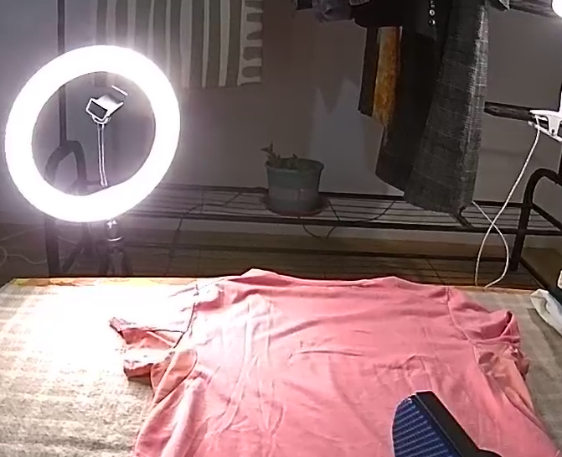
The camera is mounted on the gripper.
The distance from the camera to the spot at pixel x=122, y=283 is 0.718 meters.
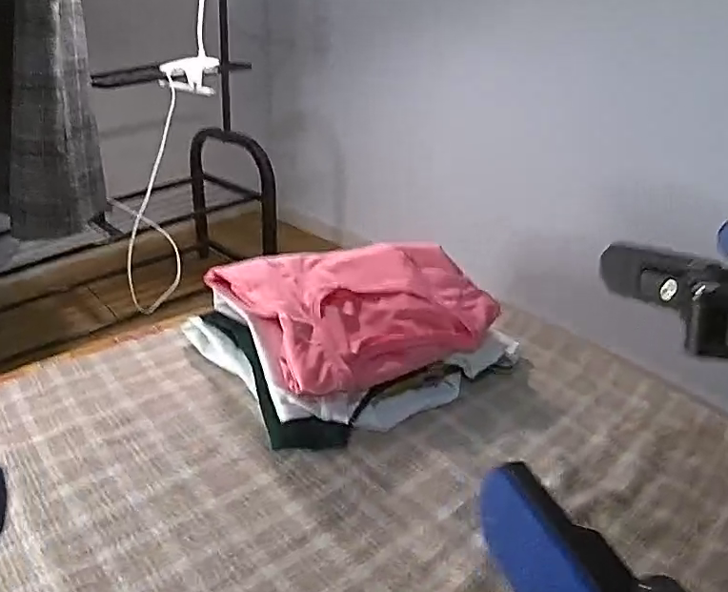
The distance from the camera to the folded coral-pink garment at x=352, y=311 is 0.548 meters.
